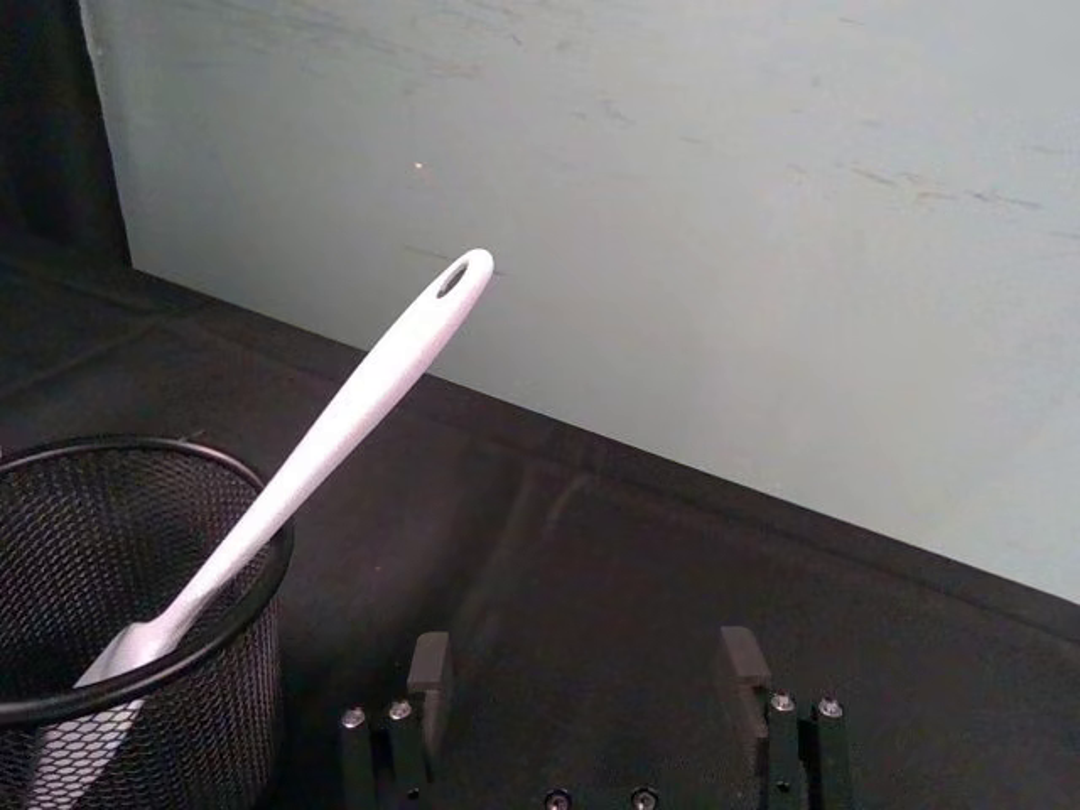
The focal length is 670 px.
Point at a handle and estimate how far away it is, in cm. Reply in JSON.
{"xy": [422, 329], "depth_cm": 15.9}
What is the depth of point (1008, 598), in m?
0.343
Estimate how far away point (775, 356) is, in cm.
66.4
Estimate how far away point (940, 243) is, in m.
0.567
